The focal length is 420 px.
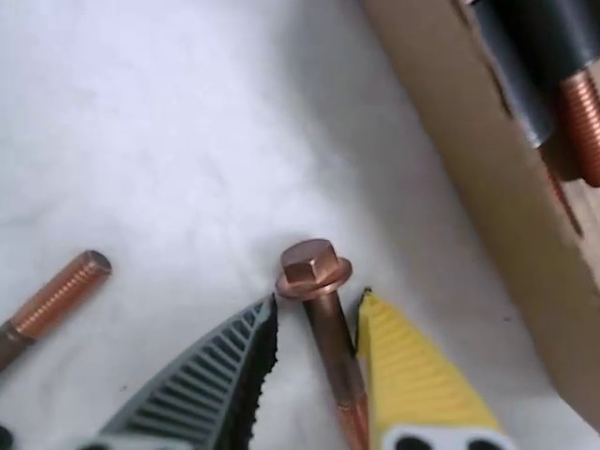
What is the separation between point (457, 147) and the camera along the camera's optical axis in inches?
3.84

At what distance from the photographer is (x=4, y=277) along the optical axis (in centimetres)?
12.0

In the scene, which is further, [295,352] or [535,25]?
[295,352]

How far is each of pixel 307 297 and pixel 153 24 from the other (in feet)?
0.255

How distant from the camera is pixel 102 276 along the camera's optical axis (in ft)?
0.370

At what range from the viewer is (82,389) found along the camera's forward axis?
127 millimetres

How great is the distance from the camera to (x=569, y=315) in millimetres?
90

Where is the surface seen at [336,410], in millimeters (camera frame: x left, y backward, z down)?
(-10, -129, 56)

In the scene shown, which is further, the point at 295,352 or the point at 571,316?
the point at 295,352

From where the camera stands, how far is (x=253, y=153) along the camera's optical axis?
0.367ft

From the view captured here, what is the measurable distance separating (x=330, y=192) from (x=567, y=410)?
0.325 ft

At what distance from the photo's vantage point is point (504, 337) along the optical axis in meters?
0.123

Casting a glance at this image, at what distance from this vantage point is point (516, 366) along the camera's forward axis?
0.411 feet

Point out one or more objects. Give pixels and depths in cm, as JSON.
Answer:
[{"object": "copper bolt", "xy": [313, 282], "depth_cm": 10.4}]

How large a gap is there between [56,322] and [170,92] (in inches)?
2.74

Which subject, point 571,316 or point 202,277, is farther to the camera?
point 202,277

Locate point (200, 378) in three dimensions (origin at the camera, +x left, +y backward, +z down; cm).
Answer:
(2.2, -9.3, 3.4)

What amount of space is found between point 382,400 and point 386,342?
0.017 m
